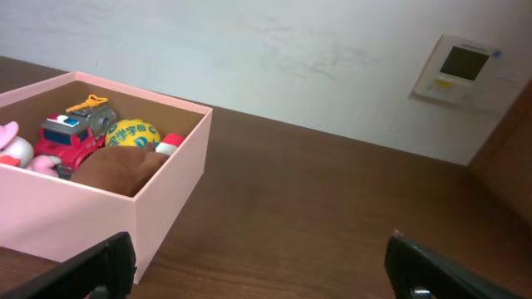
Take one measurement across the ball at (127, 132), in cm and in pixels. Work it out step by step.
Physical size ≈ 6.0 cm
Opposite edges: (107, 132), (158, 134)
Size in the image = √((158 − 107)² + (134 − 132)²) = 51 px
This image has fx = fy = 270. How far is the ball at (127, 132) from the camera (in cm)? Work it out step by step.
Depth = focal length × physical size ÷ size in the image = 270 × 6.0 ÷ 51 = 31.8 cm
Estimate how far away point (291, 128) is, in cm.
61.7
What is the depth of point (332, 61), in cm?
56.8
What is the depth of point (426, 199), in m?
0.489
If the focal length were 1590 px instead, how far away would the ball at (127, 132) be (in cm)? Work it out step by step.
Depth = focal length × physical size ÷ size in the image = 1590 × 6.0 ÷ 51 = 187.1 cm
